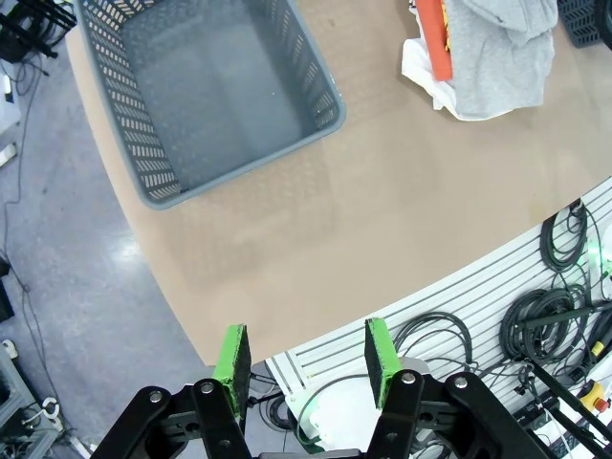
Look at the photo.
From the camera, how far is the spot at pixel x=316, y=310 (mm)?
~488 mm.
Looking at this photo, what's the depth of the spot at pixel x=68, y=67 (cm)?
~115.2 cm.
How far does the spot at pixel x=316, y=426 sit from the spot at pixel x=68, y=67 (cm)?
~164.2 cm.
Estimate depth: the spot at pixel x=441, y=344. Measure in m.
~0.674 m.
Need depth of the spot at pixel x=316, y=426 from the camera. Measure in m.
~0.633 m.
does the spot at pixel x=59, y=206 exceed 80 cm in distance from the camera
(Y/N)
Y.
